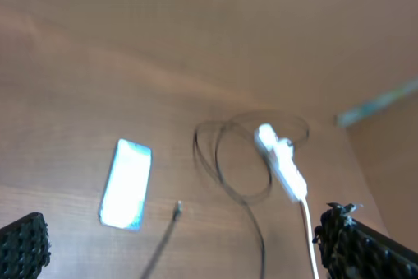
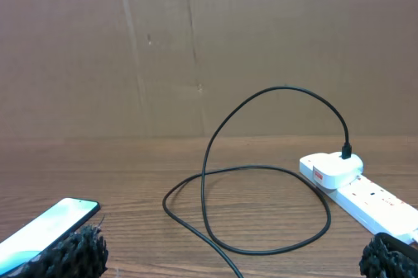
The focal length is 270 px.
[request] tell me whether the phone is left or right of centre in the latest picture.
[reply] left
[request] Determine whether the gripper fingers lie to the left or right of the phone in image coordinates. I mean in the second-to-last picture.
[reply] right
